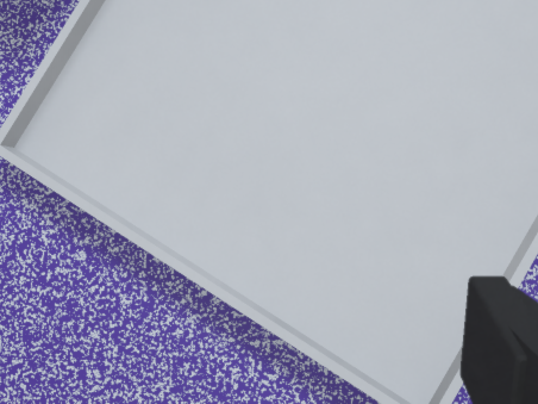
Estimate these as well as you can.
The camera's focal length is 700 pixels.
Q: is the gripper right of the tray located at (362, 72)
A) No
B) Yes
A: A
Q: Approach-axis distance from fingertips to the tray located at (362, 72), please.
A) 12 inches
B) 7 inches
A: B
